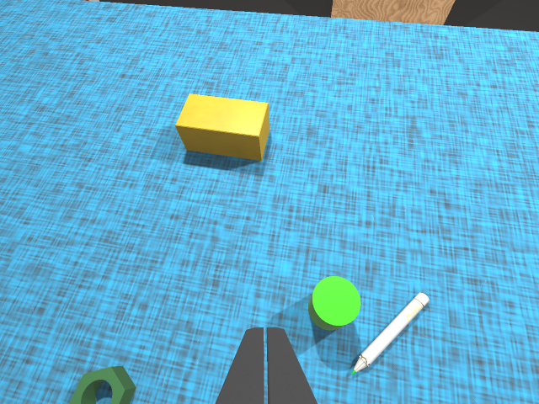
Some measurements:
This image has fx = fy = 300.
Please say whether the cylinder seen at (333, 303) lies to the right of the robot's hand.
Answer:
yes
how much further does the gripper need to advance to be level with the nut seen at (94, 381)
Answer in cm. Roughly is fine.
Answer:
approximately 13 centimetres
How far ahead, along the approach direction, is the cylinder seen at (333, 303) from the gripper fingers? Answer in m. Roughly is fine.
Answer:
approximately 0.13 metres
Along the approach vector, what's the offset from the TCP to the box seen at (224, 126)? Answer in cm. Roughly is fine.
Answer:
approximately 26 centimetres
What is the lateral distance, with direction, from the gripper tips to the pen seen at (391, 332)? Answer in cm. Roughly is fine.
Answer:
right by 11 centimetres
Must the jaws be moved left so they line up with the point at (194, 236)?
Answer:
yes
